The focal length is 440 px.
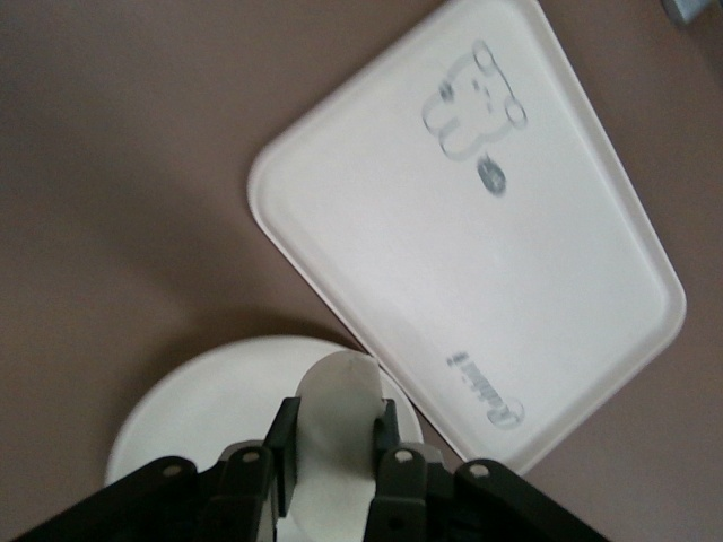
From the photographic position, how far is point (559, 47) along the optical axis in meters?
0.282

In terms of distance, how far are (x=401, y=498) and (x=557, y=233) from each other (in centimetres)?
26.9

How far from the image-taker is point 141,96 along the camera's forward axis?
0.236m

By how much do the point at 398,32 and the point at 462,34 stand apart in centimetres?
4.1

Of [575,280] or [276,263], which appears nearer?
[276,263]

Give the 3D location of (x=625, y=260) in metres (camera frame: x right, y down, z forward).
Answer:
(0.201, -0.012, 0.335)

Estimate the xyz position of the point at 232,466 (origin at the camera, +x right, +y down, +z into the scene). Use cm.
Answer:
(-3.5, 5.0, 11.4)

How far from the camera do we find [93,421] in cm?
26.6

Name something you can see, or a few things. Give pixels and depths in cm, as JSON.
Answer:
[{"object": "pale rounded bun", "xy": [337, 378], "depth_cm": 15.0}]

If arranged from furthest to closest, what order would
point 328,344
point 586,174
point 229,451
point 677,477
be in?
point 677,477 → point 586,174 → point 328,344 → point 229,451

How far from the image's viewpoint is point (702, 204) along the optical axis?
344mm

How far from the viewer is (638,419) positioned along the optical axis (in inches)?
14.77

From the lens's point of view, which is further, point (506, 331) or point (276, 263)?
point (506, 331)

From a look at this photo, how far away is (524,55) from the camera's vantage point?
0.281 meters

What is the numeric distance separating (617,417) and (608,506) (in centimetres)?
8.9

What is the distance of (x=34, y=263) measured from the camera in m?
0.240

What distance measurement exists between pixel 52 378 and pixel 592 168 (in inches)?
14.83

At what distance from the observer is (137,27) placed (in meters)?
0.229
